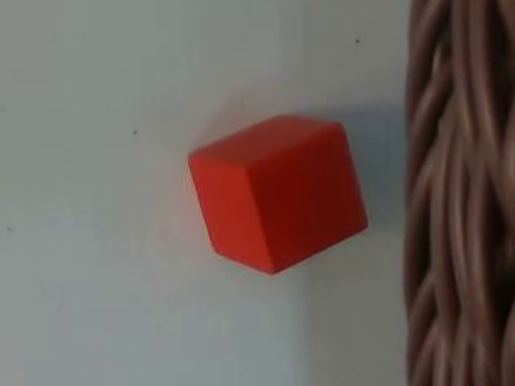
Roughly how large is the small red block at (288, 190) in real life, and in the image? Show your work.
Physical size ≈ 3.9 cm
Edge pixels: (205, 215), (355, 171)
Size in pixels = sqrt((355 - 205)^2 + (215 - 171)^2) = 156 px
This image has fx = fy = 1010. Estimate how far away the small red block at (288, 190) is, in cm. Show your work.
Depth = focal length * physical size / size in pixels = 1010 * 3.9 / 156 = 25.2 cm
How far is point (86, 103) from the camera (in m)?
0.24
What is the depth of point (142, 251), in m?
0.26
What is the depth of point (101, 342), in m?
0.25
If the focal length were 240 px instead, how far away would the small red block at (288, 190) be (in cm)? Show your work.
Depth = focal length * physical size / size in pixels = 240 * 3.9 / 156 = 6.0 cm
